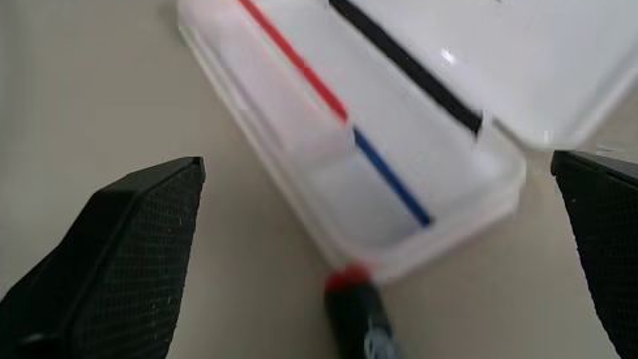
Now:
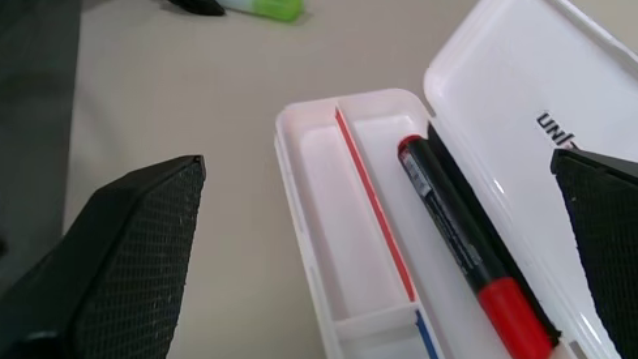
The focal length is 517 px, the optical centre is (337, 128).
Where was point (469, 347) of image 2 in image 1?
[406, 149]
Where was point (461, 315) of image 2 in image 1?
[393, 127]
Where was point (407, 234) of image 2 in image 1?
[329, 77]
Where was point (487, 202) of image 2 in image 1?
[395, 37]
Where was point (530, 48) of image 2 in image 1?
out of view
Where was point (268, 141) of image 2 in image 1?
[171, 31]
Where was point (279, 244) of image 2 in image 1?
[208, 111]
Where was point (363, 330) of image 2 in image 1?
[308, 157]
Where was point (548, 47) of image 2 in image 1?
out of view
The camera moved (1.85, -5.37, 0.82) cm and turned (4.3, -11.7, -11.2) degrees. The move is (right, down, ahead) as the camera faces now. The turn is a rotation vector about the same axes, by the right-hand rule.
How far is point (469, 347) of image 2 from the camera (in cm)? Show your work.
Match in image 1: (406, 149)
Lens distortion: small
With the camera's turn undone = (406, 149) rotated by (-4.3, 11.7, 11.2) degrees = (509, 214)
Shift in y = 214 − 347 = -133 px
Pixels from centre = 214 − 128 = 86 px
Depth = (focal length × move down − pixels from centre × move ahead) ÷ shift = (517 × (-5.37) − 86 × 0.82) ÷ (-133) = (-2776.29 − 70.52) ÷ (-133) = -2846.81 ÷ (-133) = 21.4 cm
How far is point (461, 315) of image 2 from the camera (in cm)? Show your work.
Match in image 1: (393, 127)
Lens distortion: small
With the camera's turn undone = (393, 127) rotated by (-4.3, 11.7, 11.2) degrees = (499, 189)
Shift in y = 189 − 315 = -126 px
Pixels from centre = 189 − 128 = 61 px
Depth = (focal length × move down − pixels from centre × move ahead) ÷ shift = (517 × (-5.37) − 61 × 0.82) ÷ (-126) = (-2776.29 − 50.02) ÷ (-126) = -2826.31 ÷ (-126) = 22.4 cm
